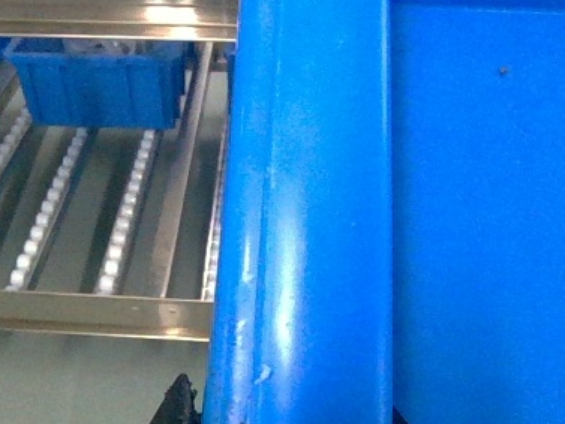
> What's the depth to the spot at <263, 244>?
~7.4 centimeters
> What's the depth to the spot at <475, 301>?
~23.6 centimeters
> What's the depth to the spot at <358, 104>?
~8.1 centimeters
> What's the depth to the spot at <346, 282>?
~7.2 centimeters
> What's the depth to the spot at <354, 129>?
~7.9 centimeters
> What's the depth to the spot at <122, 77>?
~118.0 centimeters
